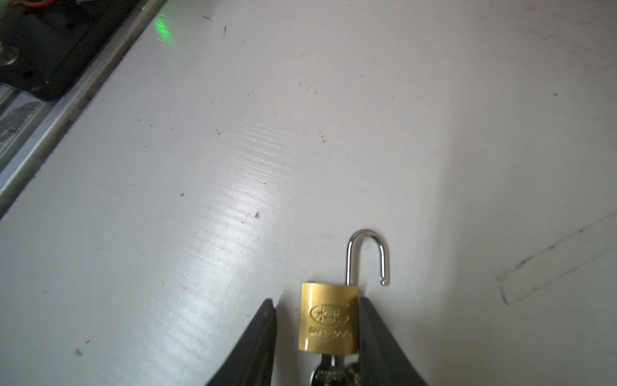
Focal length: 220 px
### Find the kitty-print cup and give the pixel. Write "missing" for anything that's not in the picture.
missing

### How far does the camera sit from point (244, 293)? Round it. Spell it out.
Ten centimetres.

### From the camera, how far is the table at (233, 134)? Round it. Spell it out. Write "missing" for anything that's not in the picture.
Thirteen centimetres.

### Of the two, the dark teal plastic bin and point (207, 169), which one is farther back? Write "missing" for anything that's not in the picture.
missing

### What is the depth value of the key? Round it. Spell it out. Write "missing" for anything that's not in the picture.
Nine centimetres.

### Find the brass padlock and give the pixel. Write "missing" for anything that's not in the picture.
(328, 317)

